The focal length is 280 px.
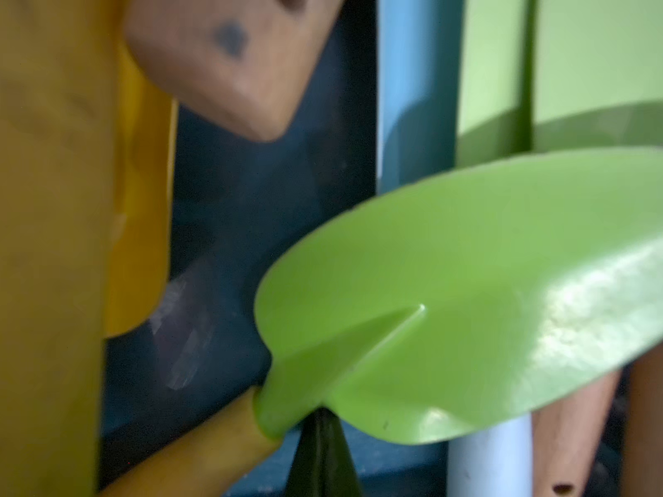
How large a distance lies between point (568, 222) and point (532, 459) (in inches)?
3.61

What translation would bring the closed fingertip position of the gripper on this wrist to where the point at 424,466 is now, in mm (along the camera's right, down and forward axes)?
(41, 39, 24)

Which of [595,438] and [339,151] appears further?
[595,438]

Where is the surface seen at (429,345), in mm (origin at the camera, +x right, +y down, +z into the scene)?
(24, 22, 69)

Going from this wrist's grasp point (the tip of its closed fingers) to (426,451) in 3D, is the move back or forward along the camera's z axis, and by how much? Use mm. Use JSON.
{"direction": "forward", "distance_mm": 21}

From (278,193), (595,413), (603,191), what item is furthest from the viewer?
(595,413)

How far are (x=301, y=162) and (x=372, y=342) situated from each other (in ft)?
0.147

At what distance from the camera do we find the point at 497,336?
0.212ft

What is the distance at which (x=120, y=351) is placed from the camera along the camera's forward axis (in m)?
0.088

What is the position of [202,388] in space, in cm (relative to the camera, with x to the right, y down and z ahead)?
(-4.4, 4.5, 9.6)

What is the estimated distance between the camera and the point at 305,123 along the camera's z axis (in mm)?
63

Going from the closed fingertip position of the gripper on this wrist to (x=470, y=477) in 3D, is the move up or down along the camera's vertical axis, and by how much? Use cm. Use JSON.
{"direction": "down", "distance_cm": 2.3}

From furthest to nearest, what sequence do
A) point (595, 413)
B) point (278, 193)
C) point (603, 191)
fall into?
1. point (595, 413)
2. point (278, 193)
3. point (603, 191)

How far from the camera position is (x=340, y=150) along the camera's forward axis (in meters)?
0.066

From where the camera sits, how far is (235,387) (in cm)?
9.7

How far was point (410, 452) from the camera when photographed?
116 millimetres

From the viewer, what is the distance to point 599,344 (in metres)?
0.062

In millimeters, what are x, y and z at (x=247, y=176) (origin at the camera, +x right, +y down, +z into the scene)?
(-22, -17, 70)

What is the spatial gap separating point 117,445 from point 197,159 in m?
0.103

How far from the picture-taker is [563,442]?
0.322 ft

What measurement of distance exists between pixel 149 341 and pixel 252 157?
0.065 m

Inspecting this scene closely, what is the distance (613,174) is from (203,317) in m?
0.103

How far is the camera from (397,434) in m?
0.080

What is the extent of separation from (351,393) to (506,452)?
0.055 metres

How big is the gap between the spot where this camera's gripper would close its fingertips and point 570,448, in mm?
86

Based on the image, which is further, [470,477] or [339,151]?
[470,477]
